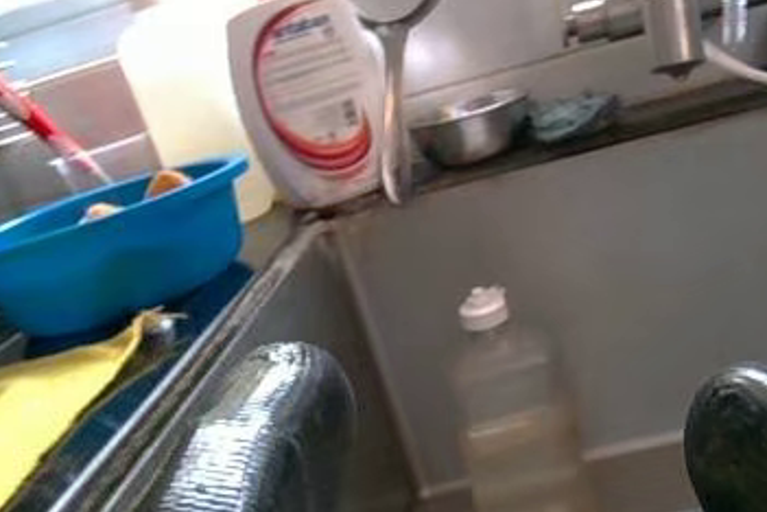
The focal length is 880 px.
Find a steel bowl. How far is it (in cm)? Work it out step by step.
Pixel: (470, 132)
Opposite edges: (419, 148), (527, 112)
Span in pixels = √((527 - 419)² + (148 - 112)²) = 114 px
Physical span ≈ 7.5 cm
Depth = focal length × physical span / span in pixels = 880 × 7.5 / 114 = 57.9 cm
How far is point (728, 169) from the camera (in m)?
0.57
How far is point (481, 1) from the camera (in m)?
0.60
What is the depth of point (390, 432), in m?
0.62
